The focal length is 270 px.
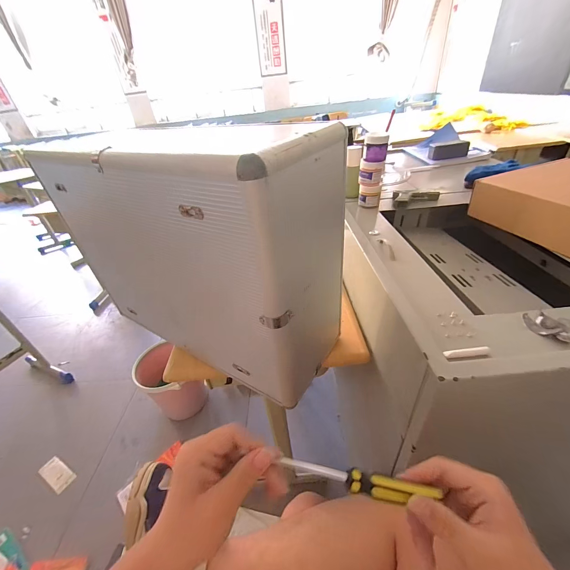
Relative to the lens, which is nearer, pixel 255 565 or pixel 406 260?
pixel 255 565

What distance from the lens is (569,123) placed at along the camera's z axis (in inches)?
60.25

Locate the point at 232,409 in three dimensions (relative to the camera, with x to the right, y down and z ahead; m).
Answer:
(-0.225, 0.538, 1.182)

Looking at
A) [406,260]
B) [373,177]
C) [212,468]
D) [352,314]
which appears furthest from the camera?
[373,177]

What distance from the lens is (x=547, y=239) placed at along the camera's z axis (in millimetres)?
513

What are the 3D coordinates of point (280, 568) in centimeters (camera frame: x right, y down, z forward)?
(-0.6, 39.2, 37.8)

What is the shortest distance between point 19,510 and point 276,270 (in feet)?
4.624

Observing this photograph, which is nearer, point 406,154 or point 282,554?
point 282,554

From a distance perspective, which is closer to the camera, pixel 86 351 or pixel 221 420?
pixel 221 420

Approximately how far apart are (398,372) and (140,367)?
1026 millimetres

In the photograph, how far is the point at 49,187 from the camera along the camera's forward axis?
478mm

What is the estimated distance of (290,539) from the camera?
402mm

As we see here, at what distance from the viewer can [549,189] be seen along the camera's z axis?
0.551 metres

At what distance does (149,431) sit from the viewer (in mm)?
1171

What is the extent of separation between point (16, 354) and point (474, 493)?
5.588 feet

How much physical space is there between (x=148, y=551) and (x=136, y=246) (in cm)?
53.2

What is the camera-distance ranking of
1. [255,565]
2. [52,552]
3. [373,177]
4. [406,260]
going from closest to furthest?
[255,565] → [406,260] → [373,177] → [52,552]

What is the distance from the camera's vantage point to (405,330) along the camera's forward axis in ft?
1.205

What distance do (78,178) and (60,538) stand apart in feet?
3.796

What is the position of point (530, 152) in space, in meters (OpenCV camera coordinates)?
(1.406, -0.762, 1.566)

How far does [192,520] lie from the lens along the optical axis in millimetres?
199

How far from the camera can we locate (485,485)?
225 mm

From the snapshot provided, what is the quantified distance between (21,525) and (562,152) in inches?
114.65
